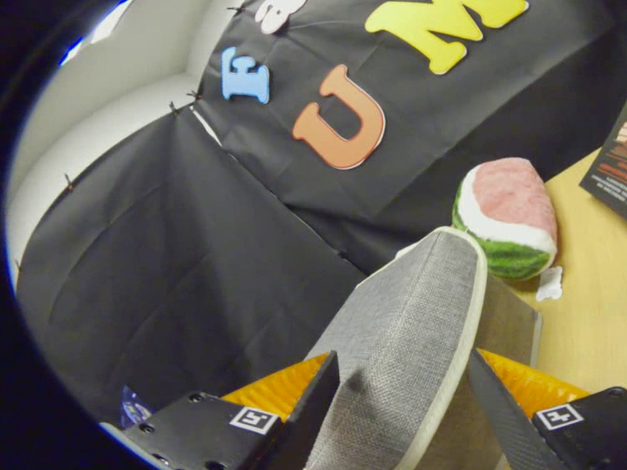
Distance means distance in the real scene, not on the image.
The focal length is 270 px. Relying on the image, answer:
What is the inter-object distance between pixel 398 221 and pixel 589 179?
579 mm

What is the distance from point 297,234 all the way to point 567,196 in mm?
865

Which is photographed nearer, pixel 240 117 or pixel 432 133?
pixel 432 133

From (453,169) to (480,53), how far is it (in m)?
0.363

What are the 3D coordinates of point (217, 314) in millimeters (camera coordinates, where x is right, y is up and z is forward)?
(-367, -311, 892)

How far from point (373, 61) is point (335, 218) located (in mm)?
600

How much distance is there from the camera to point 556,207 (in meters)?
0.330

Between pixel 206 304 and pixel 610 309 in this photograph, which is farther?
pixel 206 304

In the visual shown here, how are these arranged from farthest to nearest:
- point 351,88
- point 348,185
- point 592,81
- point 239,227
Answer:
point 239,227 > point 348,185 > point 351,88 > point 592,81

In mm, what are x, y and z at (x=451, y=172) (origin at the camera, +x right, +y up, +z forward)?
(340, 187, 605)

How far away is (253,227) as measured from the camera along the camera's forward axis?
100.8cm

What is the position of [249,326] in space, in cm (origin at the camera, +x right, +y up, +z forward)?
(-24.9, -35.8, 89.1)

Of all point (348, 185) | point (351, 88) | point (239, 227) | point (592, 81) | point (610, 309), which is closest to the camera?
point (610, 309)

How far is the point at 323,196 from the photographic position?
3.025ft

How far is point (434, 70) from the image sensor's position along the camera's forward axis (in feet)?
1.618

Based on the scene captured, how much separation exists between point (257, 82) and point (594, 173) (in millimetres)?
1075

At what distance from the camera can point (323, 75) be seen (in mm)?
696

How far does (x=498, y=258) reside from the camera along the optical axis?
274mm

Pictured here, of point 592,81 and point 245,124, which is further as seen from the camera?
point 245,124

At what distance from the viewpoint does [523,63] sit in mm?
336

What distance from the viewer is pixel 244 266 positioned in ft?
3.139

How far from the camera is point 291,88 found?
79.4 centimetres

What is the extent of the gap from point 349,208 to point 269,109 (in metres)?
0.525
